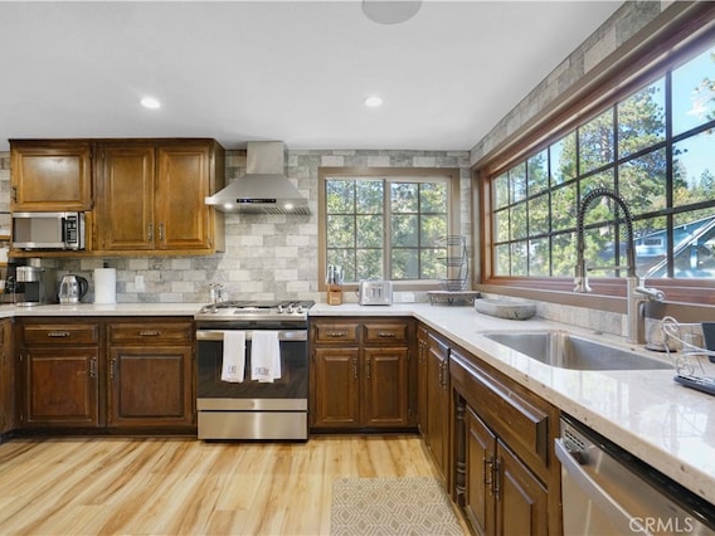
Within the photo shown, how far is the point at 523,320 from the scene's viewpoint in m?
2.11

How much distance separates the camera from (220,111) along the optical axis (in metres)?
2.52

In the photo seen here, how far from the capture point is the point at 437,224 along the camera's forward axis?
339cm

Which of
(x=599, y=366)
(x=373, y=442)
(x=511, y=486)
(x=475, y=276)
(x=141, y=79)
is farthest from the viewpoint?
(x=475, y=276)

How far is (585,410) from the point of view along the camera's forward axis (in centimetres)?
75

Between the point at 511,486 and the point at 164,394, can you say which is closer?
the point at 511,486

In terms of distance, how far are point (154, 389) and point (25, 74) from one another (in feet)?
6.91

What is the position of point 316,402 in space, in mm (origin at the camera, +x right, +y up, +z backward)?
(-298, -977, -2641)

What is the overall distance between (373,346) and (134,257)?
229 centimetres

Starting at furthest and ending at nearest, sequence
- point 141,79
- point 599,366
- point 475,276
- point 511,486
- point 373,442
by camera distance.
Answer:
point 475,276, point 373,442, point 141,79, point 599,366, point 511,486

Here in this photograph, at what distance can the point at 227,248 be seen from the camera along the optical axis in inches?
129

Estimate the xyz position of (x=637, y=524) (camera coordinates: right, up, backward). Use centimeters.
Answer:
(48, -44, -62)

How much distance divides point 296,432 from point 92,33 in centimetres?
256

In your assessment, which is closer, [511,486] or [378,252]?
[511,486]

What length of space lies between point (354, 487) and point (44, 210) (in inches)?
126

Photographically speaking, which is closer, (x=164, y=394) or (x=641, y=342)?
(x=641, y=342)

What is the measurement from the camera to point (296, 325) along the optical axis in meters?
2.60

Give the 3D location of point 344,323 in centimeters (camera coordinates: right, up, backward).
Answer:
(-10, -41, -266)

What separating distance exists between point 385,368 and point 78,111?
2.80 meters

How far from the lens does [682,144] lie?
1.37 metres

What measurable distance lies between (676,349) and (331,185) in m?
2.70

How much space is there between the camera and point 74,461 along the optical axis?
2342 mm

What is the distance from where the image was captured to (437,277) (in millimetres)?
3375
